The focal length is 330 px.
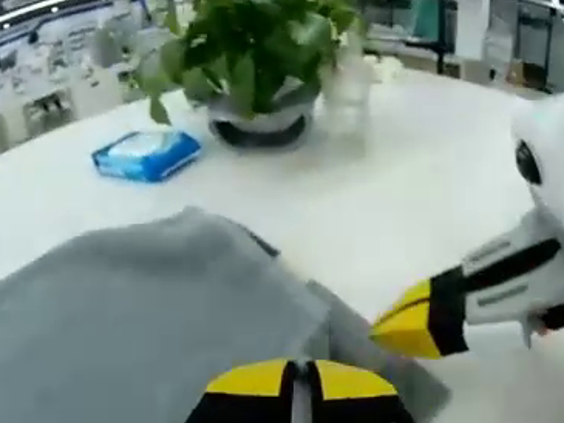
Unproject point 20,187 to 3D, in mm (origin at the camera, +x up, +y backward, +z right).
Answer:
(53, -490, -510)

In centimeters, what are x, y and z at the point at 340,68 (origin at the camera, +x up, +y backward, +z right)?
(22.9, -48.4, 9.2)

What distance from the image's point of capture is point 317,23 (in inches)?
15.82

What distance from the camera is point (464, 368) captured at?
190 mm

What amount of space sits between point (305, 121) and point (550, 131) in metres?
0.420

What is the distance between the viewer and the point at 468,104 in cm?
86.3

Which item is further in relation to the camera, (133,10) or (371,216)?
(133,10)

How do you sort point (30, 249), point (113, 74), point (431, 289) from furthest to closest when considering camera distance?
point (113, 74) → point (30, 249) → point (431, 289)

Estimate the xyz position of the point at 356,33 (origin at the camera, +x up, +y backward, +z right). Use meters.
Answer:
(0.292, -0.469, 0.118)

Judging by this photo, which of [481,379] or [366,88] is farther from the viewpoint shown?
[366,88]

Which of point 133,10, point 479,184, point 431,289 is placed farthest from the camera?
point 133,10

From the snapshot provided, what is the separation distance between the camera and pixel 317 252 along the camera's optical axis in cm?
31.0

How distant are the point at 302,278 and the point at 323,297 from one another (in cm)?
3.7

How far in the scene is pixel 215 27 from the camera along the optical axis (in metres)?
0.423

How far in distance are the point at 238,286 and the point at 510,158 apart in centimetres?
55.0

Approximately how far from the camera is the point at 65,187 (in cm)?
46.6

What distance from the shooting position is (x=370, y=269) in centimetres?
28.6

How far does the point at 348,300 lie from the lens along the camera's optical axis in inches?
10.09

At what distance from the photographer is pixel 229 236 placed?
287mm

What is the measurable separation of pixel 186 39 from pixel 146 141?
0.180 metres

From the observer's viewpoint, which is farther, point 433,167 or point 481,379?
point 433,167

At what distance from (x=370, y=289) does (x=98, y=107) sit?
8.771 feet

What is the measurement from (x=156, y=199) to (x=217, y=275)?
186mm
